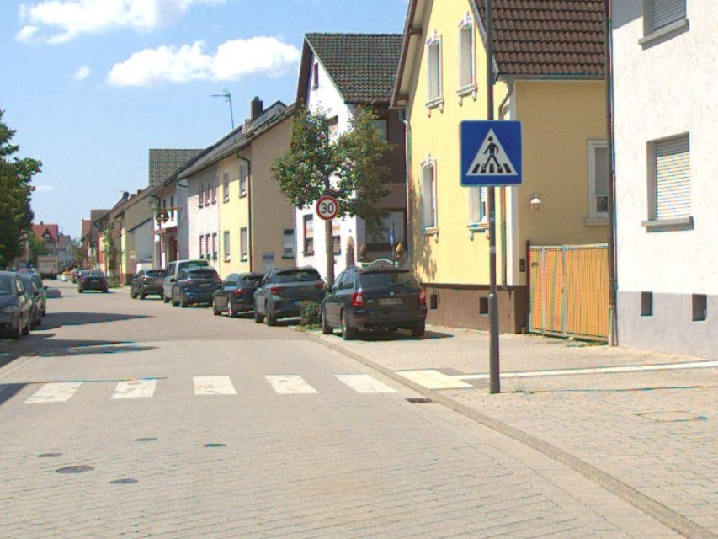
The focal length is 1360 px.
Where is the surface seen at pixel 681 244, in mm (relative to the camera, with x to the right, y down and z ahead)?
(5048, -372, 20967)

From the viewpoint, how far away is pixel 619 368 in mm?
18905

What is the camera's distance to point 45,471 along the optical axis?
1061cm

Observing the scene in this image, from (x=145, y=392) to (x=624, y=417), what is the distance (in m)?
6.82

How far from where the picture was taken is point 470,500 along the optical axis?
8.80m

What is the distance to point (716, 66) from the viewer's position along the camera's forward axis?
64.1 ft

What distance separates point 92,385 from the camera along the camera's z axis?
755 inches

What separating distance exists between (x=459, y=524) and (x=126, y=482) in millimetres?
2935

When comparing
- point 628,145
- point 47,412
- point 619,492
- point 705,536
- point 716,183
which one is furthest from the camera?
point 628,145

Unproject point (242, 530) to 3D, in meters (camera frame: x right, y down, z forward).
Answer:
(-0.66, 1.42, 7.88)

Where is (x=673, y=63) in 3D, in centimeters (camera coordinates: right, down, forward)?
(495, -309, 2106)

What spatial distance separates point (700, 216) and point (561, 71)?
28.2 feet

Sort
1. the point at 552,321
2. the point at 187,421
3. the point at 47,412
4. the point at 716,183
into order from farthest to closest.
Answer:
the point at 552,321, the point at 716,183, the point at 47,412, the point at 187,421

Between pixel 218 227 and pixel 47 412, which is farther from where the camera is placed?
pixel 218 227

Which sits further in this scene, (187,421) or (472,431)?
(187,421)

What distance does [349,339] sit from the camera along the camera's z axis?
2898 centimetres

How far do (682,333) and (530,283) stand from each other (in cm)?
741

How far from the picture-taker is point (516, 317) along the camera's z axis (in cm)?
2836

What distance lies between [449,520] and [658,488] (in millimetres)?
1727

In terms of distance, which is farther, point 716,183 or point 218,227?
point 218,227

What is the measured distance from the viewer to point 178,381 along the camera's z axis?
1895cm

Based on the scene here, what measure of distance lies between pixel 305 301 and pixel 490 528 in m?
30.1

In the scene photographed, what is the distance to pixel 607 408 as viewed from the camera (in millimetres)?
13988
